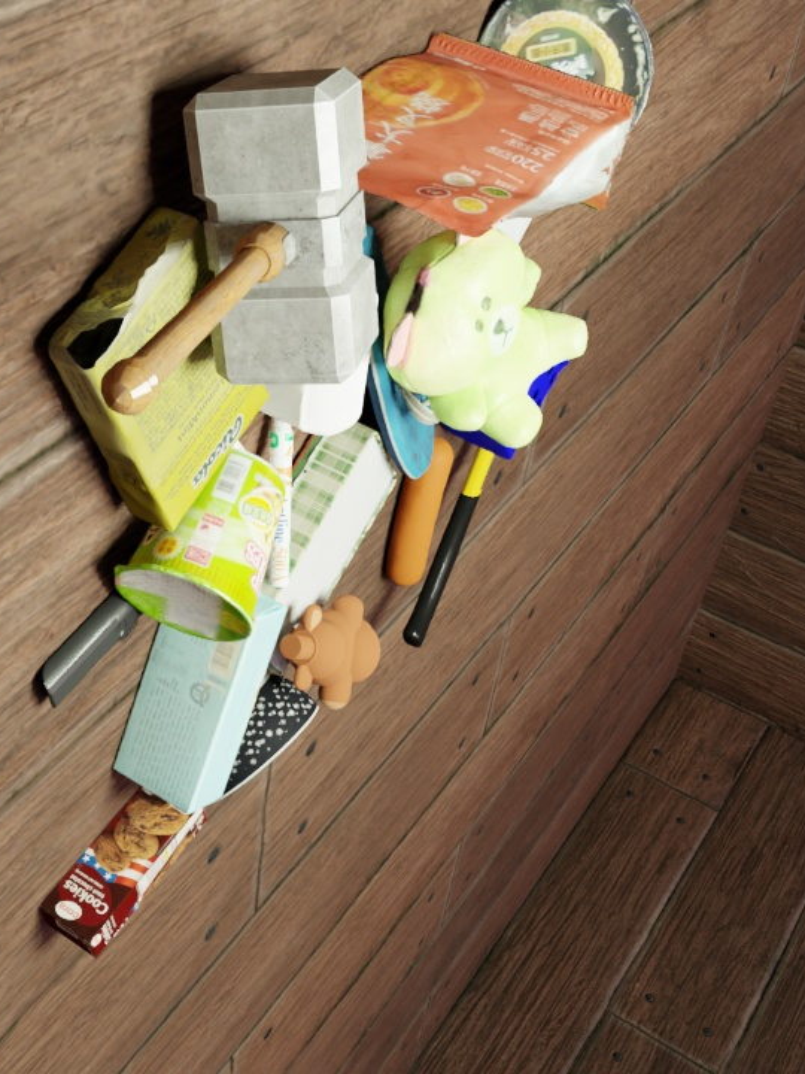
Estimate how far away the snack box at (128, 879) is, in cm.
107.9
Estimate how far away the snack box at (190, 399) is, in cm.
82.5
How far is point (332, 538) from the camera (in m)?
1.09
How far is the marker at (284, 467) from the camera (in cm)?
102.3
